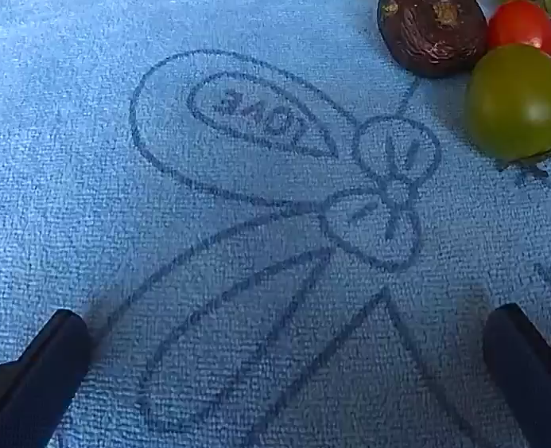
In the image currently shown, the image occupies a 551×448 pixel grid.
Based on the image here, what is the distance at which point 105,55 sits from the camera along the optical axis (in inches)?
6.86

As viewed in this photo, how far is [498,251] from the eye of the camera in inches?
4.88

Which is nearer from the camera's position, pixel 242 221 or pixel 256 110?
pixel 242 221

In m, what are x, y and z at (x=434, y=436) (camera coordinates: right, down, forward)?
(0.036, 0.049, 0.101)

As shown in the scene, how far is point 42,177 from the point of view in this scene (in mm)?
146

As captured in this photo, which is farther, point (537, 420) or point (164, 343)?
point (164, 343)

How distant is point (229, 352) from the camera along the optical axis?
115 mm

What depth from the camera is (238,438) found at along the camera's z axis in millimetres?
104

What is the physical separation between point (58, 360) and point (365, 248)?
0.266ft

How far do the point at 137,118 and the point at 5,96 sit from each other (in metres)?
0.06

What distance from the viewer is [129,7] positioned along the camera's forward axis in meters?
0.19

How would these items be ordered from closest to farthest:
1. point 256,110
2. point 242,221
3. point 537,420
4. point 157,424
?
1. point 537,420
2. point 157,424
3. point 242,221
4. point 256,110

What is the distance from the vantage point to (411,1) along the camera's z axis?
0.471 ft

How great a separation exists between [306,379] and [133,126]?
97 millimetres

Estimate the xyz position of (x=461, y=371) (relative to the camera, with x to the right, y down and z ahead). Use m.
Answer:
(0.044, 0.036, 0.109)

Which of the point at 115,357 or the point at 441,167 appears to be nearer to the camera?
the point at 115,357

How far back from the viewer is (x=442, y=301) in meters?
0.12

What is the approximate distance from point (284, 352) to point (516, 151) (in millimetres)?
83

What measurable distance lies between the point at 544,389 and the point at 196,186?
10.5 centimetres

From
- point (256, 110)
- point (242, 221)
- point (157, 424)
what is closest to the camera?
point (157, 424)

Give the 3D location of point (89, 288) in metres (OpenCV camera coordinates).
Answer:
(-0.050, 0.018, 0.125)

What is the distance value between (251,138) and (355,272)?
5.4 cm

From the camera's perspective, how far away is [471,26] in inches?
5.73
